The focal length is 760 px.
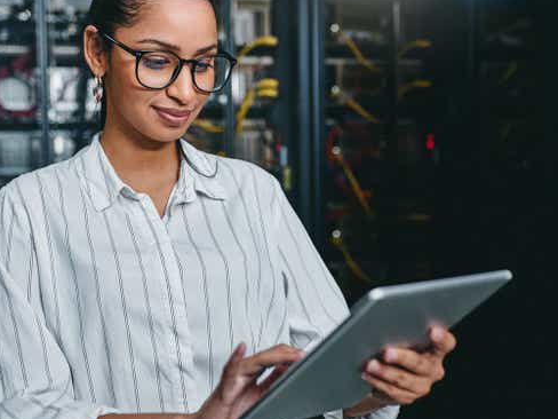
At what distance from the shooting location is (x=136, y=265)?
3.03 feet

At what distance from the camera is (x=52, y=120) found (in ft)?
8.10

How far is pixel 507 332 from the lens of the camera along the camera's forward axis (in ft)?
8.91

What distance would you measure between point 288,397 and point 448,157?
2.26 m

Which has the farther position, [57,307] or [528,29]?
[528,29]

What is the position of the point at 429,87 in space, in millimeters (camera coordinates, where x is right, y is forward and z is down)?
(551, 2869, -448)

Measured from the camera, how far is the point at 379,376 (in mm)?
758

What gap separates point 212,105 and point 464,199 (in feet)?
3.20

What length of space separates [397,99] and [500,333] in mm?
902

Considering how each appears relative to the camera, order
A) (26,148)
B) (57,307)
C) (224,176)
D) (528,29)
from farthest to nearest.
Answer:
(528,29)
(26,148)
(224,176)
(57,307)

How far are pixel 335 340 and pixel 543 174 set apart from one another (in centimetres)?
69

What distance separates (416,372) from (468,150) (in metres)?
2.17

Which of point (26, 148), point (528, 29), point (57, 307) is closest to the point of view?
point (57, 307)

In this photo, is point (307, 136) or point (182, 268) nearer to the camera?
point (182, 268)

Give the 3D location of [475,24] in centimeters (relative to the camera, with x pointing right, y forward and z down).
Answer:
(70, 281, -66)

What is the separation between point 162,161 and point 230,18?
1590mm

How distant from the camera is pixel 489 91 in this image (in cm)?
290

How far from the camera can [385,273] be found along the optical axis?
110 inches

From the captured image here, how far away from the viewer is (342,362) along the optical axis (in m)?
0.70

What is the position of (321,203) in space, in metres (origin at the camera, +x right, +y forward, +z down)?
(0.15, 2.65, -0.02)

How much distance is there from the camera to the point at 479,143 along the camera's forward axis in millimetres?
2836

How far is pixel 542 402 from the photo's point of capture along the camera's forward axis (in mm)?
2689

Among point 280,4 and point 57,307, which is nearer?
point 57,307
